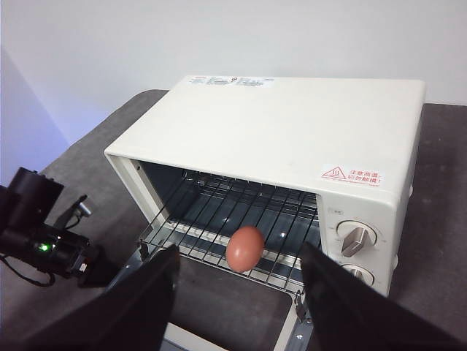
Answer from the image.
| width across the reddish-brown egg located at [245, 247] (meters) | 0.045 |
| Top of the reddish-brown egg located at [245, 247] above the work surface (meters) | 0.088 |
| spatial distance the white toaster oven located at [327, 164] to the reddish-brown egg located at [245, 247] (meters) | 0.161 |
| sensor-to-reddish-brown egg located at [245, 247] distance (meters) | 0.418 |
